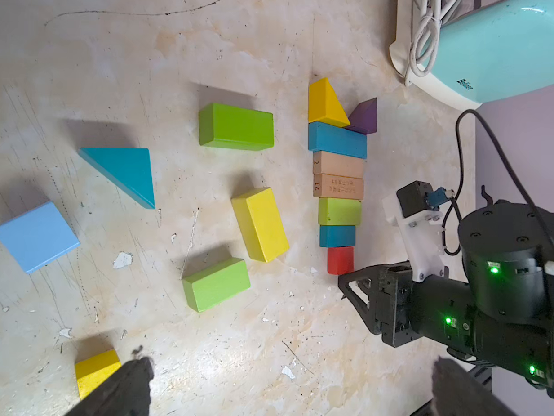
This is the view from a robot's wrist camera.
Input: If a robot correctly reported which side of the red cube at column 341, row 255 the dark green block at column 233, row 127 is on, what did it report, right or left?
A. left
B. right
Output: A
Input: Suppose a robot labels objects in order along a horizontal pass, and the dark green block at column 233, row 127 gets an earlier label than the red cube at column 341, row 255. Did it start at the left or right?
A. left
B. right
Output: A
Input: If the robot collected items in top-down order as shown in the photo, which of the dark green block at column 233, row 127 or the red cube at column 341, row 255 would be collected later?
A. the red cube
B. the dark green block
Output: A
